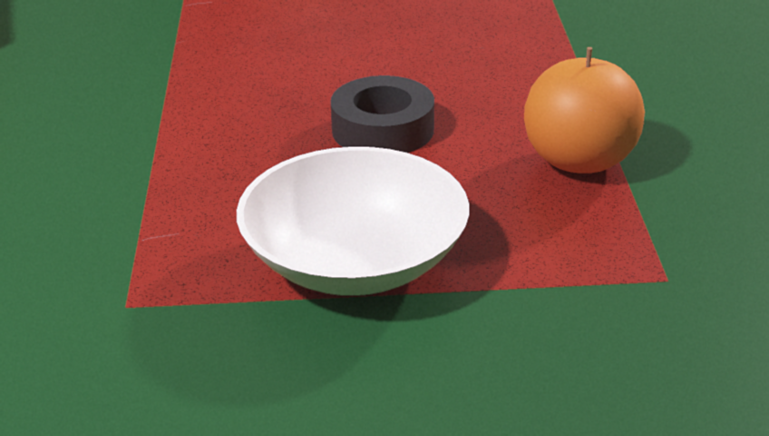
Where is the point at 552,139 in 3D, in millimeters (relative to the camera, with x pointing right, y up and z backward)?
(84, 39, -604)

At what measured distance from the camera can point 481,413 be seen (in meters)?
0.485

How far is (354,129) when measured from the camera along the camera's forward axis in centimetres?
64.2

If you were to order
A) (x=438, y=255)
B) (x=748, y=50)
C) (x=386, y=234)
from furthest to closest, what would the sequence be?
(x=748, y=50), (x=386, y=234), (x=438, y=255)

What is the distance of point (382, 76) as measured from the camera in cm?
68.2

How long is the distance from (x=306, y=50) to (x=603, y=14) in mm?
197

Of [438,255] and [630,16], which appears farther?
[630,16]

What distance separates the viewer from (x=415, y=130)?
2.116 ft

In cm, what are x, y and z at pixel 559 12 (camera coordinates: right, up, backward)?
(11.5, 13.5, -79.3)

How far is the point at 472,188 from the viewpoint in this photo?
0.620 m

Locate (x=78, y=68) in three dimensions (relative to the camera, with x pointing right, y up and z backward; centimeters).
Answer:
(-18.7, 9.1, -73.8)

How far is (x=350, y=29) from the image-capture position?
776 mm

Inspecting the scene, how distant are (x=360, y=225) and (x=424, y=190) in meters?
0.036

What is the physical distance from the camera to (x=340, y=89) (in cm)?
67.0

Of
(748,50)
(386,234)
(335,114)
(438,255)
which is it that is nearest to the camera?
(438,255)

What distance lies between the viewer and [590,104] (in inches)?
23.37

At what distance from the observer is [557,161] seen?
613 millimetres

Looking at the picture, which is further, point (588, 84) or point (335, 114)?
point (335, 114)

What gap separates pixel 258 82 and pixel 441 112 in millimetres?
114

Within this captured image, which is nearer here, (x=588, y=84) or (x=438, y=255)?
(x=438, y=255)

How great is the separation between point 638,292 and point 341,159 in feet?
0.517

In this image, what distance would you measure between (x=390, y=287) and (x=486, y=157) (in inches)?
5.58
